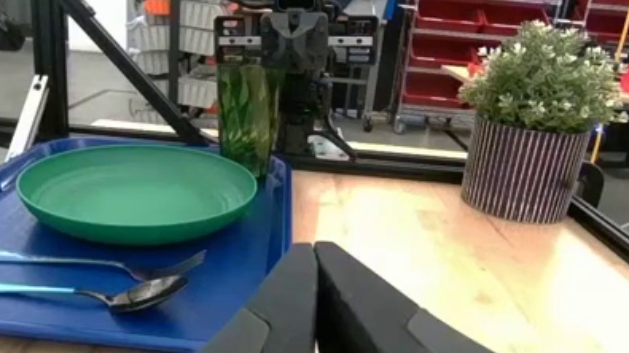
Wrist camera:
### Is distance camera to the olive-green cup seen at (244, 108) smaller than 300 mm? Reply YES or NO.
NO

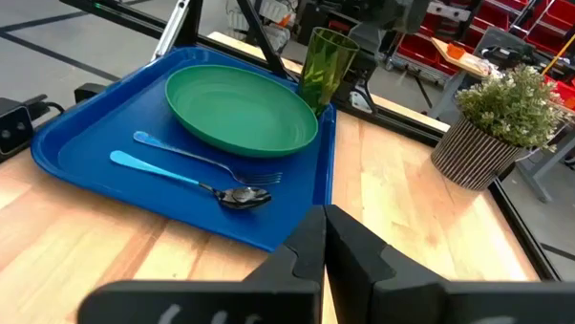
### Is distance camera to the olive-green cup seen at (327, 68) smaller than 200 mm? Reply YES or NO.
NO

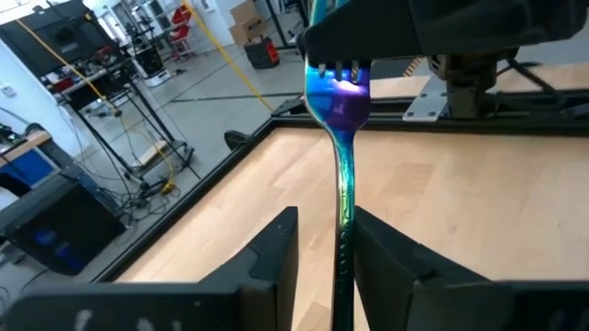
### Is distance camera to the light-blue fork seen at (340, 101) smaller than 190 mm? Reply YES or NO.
YES

